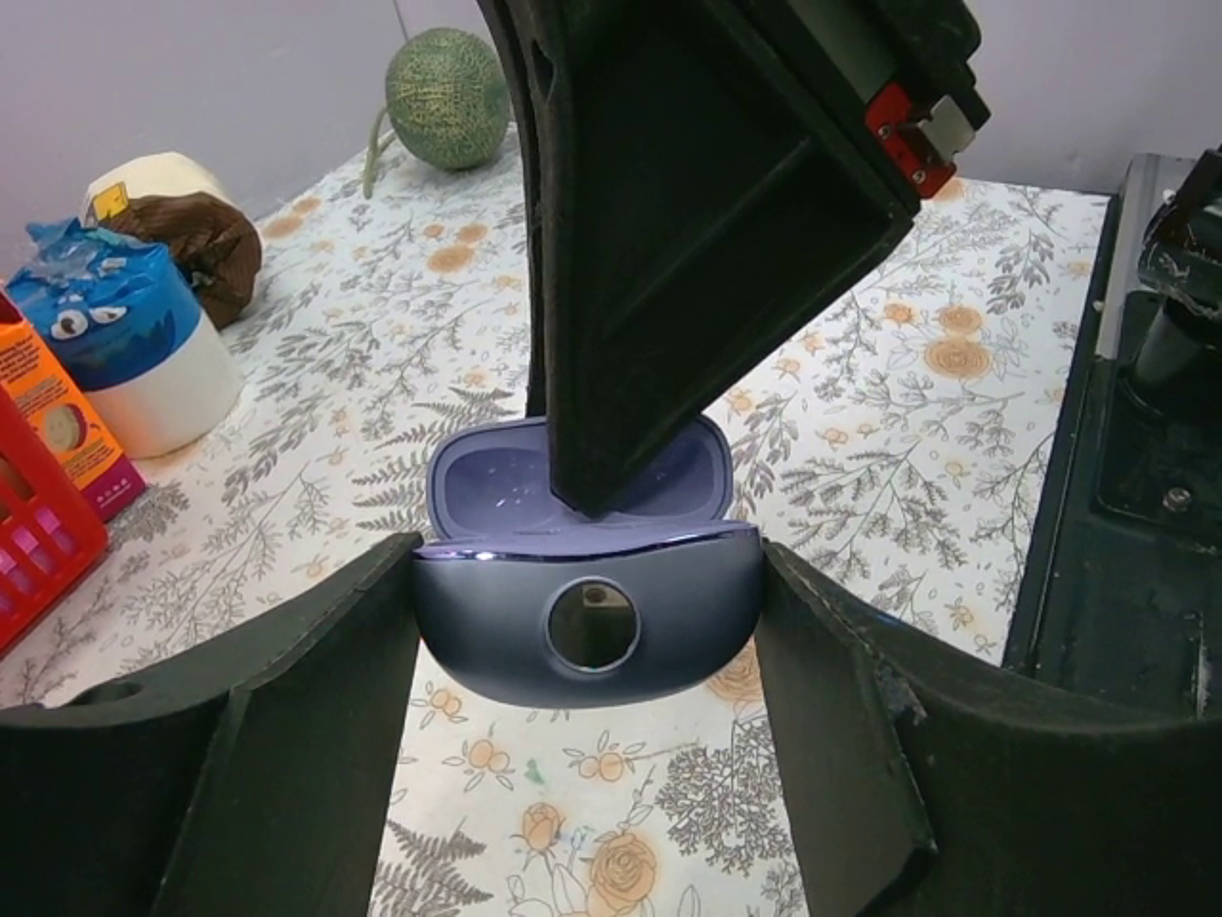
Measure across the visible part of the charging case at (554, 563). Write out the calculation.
Real size: about 6.0 cm
Endpoints: (417, 563), (762, 563)
Size in the image = 762 - 417 = 345 px
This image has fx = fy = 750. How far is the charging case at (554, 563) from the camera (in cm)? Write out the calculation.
Depth = focal length * real size / size in the image = 750 * 6.0 / 345 = 13.0 cm
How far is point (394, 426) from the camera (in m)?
0.504
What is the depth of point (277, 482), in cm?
48.4
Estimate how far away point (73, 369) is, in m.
0.456
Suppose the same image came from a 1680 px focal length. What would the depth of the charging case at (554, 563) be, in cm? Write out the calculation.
Depth = focal length * real size / size in the image = 1680 * 6.0 / 345 = 29.2 cm
